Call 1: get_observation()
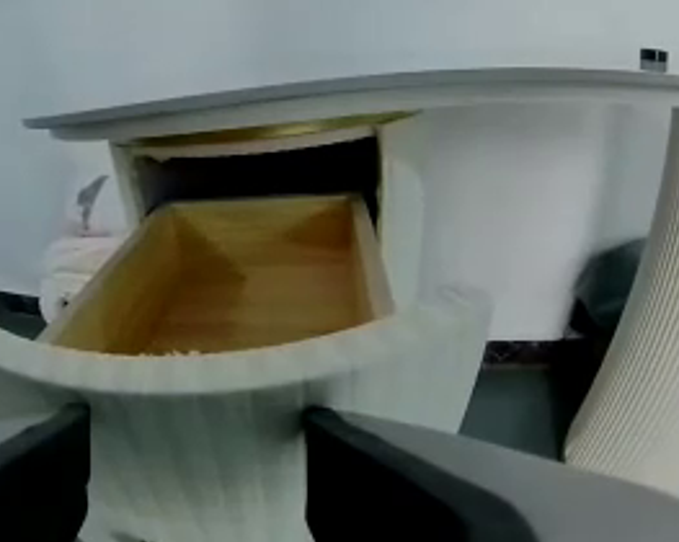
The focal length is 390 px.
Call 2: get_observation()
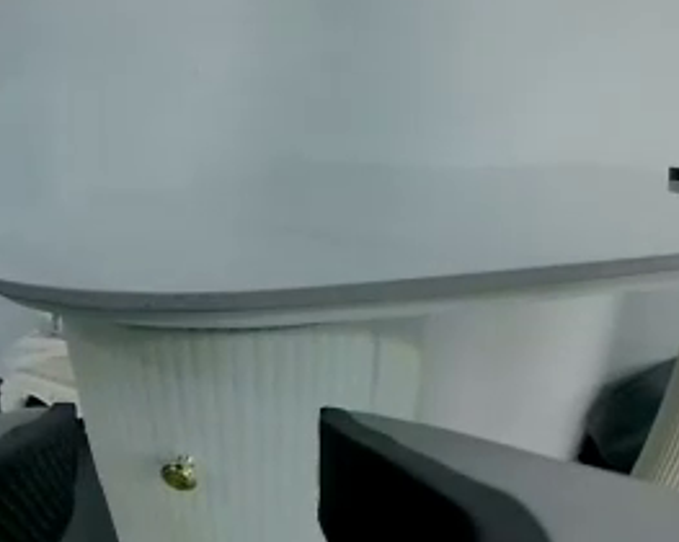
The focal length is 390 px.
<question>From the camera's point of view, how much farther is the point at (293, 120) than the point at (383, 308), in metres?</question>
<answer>My estimate is 0.529 m.</answer>
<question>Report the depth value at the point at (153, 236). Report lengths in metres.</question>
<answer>The depth is 0.238 m.</answer>
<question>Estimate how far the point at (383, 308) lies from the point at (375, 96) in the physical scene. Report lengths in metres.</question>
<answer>approx 0.611 m</answer>
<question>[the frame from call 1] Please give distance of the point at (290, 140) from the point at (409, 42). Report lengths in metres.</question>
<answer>Straight line: 0.577 m.</answer>
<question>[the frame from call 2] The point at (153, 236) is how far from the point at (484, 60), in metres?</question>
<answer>About 0.671 m.</answer>
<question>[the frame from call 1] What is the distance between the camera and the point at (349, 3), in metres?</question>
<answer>The point at (349, 3) sits about 0.675 m away.</answer>
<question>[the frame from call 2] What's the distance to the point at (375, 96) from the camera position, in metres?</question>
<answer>Approximately 0.684 m.</answer>
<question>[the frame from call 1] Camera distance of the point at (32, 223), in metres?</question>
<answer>Close to 0.922 m.</answer>
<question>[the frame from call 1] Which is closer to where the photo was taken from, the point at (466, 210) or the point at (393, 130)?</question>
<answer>It's the point at (393, 130).</answer>
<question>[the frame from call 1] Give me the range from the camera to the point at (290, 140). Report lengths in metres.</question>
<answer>Maybe 0.286 m.</answer>
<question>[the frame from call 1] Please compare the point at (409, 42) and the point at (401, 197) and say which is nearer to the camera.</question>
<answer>Should be the point at (401, 197).</answer>
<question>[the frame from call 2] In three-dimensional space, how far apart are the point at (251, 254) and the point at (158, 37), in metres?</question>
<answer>About 0.712 m, straight-line.</answer>
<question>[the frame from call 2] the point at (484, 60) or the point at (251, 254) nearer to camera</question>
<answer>The point at (251, 254) sits closer.</answer>
